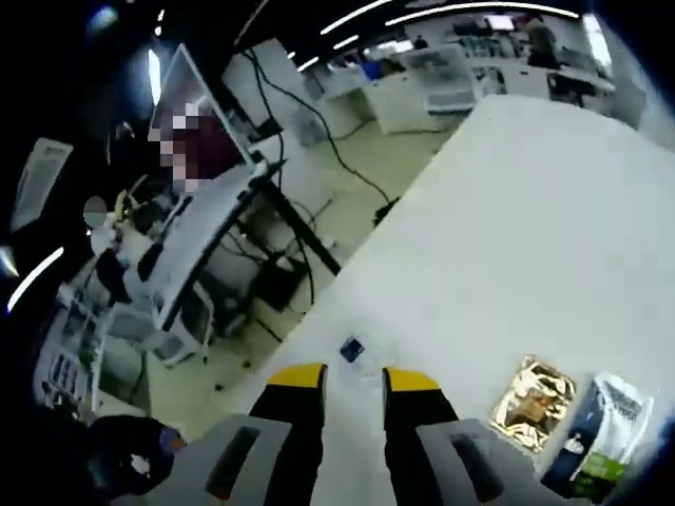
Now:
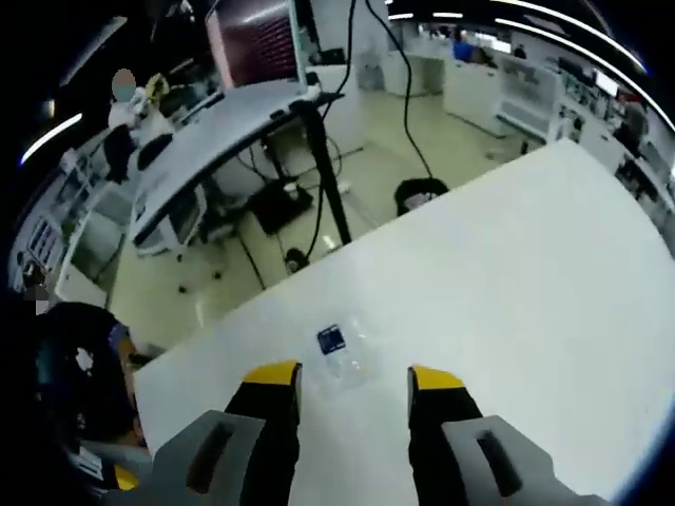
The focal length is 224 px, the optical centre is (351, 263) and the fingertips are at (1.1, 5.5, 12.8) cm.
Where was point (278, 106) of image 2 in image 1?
[240, 189]
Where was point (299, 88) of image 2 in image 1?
[249, 168]
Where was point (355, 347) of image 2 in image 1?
[373, 348]
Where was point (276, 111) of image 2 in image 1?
[240, 193]
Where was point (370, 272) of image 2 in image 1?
[366, 284]
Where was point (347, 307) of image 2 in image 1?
[357, 320]
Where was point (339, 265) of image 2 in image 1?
[340, 290]
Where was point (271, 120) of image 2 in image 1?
[239, 202]
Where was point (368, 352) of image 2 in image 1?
[385, 346]
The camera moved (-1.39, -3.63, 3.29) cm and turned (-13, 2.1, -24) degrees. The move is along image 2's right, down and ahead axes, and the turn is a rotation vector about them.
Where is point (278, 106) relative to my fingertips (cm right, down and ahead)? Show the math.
In image 1: (240, 189)
Lens distortion: too large to triangulate
Depth ≈ 18.0 cm
Right of the camera ≈ -7.5 cm
Down from the camera ≈ -16.2 cm
Offset = (right, down, depth) − fingertips = (-7.5, -16.2, 18.0) − (1.1, 5.5, 12.8) = (-8.6, -21.7, 5.2) cm
If I closed now, would that point be between the fingertips? no
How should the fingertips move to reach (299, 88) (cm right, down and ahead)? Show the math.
In image 1: (249, 168)
Lens distortion: too large to triangulate
Depth ≈ 18.0 cm
Right of the camera ≈ -5.7 cm
Down from the camera ≈ -18.9 cm
Offset = (right, down, depth) − fingertips = (-5.7, -18.9, 18.0) − (1.1, 5.5, 12.8) = (-6.8, -24.4, 5.2) cm
If I closed now, would that point be between the fingertips? no
